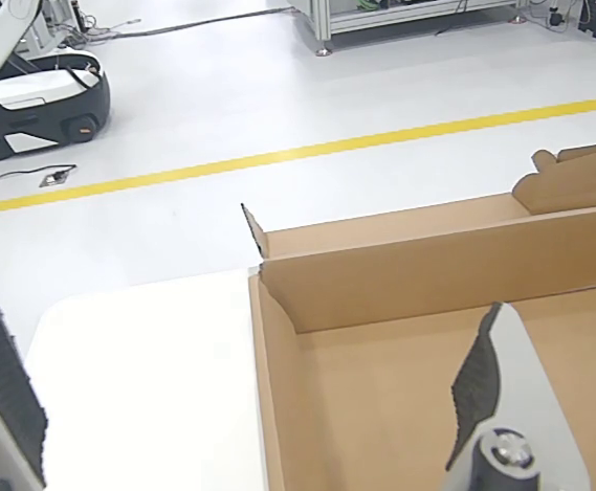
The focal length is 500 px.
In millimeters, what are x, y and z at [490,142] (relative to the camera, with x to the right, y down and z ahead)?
(722, -384, 2016)

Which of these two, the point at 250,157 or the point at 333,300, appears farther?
the point at 250,157

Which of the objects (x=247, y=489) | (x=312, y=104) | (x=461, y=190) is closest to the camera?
(x=247, y=489)

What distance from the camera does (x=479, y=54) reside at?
269.7 centimetres

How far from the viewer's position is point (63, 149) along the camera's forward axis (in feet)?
7.793

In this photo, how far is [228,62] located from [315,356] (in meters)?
2.950

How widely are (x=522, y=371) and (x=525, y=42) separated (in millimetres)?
3093

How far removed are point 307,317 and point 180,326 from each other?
11.8cm

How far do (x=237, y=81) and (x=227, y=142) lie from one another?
0.710 meters

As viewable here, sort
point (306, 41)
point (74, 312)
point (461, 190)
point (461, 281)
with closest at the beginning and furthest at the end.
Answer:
point (461, 281) → point (74, 312) → point (461, 190) → point (306, 41)

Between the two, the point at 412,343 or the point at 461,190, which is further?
the point at 461,190

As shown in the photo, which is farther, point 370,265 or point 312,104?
point 312,104

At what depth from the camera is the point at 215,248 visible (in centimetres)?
165.9

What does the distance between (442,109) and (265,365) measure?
2.178 m

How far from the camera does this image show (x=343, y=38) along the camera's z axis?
122.71 inches

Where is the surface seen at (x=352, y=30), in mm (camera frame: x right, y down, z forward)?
(306, -1226, 3001)

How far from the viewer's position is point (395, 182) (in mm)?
1869

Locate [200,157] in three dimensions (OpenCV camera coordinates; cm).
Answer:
(-42.1, -38.2, 217.3)

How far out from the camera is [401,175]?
6.250 ft

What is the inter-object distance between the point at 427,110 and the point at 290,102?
642mm

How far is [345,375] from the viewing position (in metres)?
0.370

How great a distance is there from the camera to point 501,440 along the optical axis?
0.272 feet

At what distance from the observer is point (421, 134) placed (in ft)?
6.920
